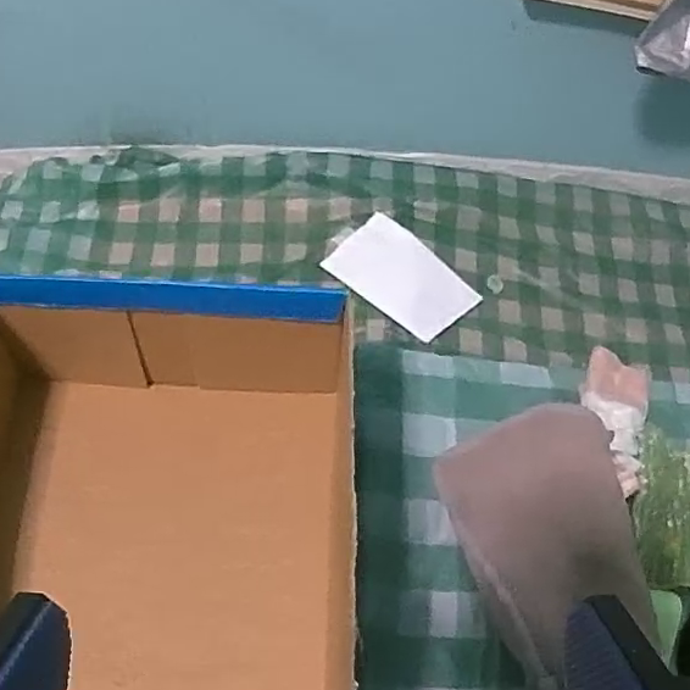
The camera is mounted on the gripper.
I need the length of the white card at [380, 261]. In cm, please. That's around 18.4 cm.
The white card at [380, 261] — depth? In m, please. Looks like 0.972 m.
